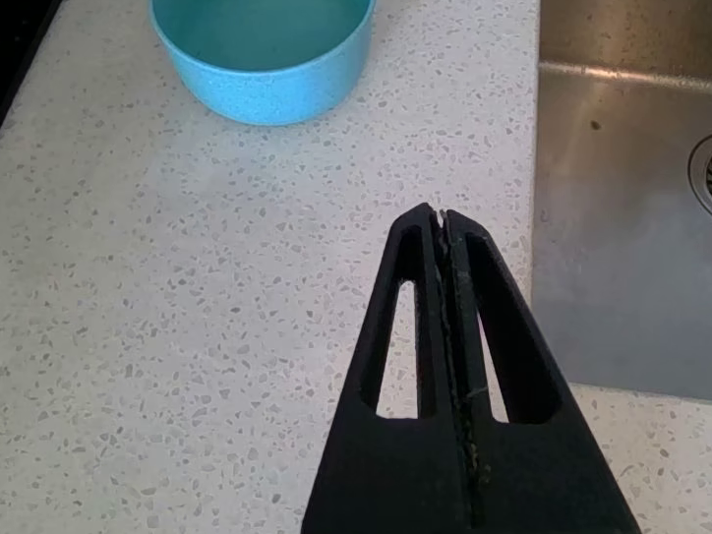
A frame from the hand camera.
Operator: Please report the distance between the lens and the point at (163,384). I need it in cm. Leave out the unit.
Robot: 28.8
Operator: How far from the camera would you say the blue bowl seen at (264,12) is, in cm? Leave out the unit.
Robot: 36.8
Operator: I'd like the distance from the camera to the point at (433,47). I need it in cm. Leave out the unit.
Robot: 37.5
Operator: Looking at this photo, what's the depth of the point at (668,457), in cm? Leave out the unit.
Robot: 27.4
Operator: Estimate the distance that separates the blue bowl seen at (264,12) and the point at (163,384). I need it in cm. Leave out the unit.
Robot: 21.9
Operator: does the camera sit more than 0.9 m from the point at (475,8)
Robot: no
